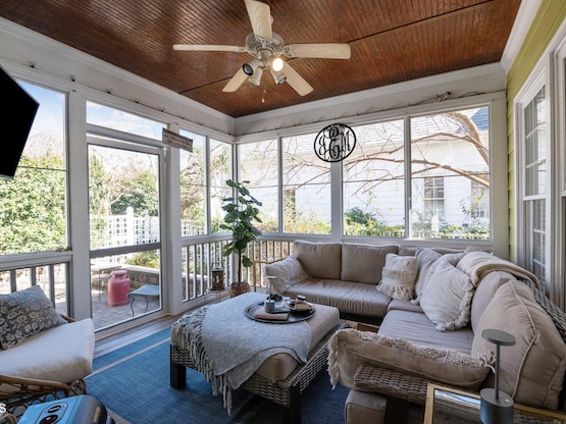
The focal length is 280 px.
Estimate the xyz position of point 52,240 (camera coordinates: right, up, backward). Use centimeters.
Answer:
(-213, -26, -275)

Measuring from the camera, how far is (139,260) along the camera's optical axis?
11.6 ft

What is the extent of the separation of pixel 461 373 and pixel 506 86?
3.24 meters

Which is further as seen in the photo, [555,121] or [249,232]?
[249,232]

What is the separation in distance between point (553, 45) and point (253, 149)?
3854 millimetres

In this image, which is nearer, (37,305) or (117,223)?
(37,305)

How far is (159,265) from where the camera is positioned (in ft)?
12.4

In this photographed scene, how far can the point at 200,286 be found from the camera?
4.31 meters

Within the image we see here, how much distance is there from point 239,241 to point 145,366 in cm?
191

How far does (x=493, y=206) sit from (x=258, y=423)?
3.12m

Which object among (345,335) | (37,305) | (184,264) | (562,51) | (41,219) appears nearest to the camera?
(345,335)

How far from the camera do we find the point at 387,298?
280 cm

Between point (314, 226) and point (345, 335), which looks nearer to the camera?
point (345, 335)

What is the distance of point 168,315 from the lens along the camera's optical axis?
3.78 m

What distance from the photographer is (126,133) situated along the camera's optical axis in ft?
11.0

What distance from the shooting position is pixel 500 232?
2.96 m

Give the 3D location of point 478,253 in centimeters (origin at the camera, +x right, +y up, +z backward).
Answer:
(172, -36, -237)

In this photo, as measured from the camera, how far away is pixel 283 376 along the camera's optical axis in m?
1.69

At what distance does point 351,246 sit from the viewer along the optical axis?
354 centimetres

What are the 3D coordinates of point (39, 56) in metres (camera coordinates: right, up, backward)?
(-2.15, 1.38, -2.63)

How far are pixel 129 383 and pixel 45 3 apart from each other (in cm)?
297

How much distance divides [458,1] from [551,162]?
1.40 metres

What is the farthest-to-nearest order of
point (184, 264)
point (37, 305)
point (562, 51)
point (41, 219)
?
point (184, 264)
point (41, 219)
point (37, 305)
point (562, 51)
